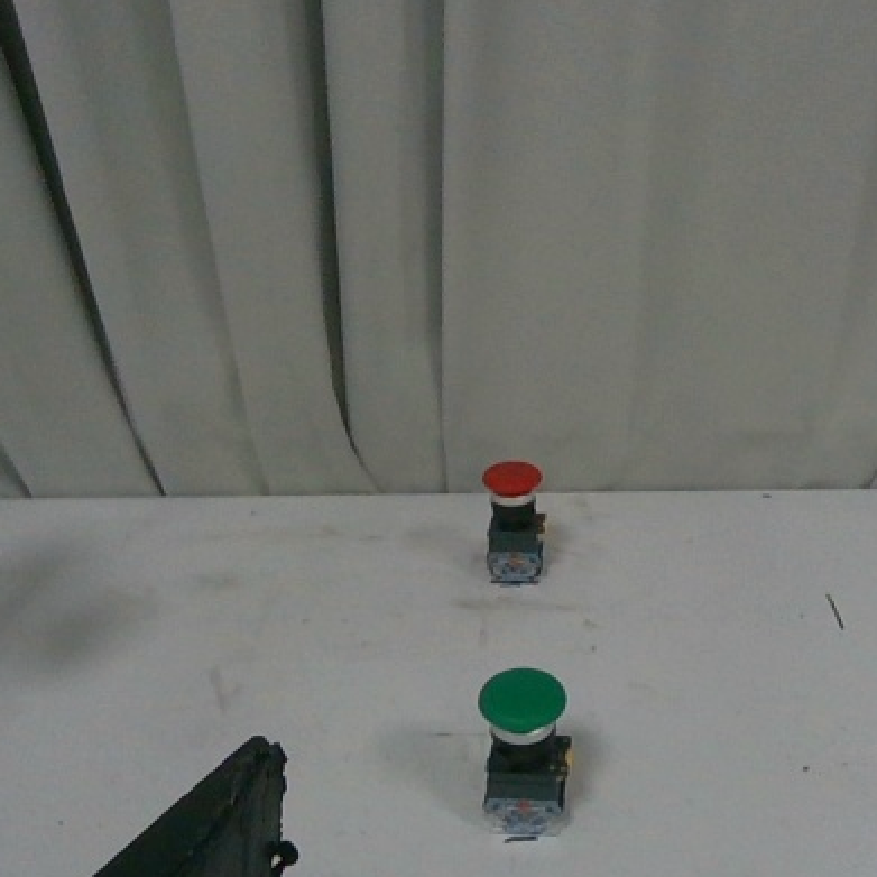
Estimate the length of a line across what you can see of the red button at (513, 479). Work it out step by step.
True size ≈ 3.5 cm
Opposite edges: (483, 479), (539, 479)
Size in the image = 539 − 483 = 56 px
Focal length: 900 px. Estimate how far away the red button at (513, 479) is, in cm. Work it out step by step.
Depth = focal length × true size / size in the image = 900 × 3.5 / 56 = 56.2 cm
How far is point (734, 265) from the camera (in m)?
0.582
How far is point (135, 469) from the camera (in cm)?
68.9
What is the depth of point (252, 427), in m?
0.660
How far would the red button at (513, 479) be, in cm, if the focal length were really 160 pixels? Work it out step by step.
Depth = focal length × true size / size in the image = 160 × 3.5 / 56 = 10.0 cm
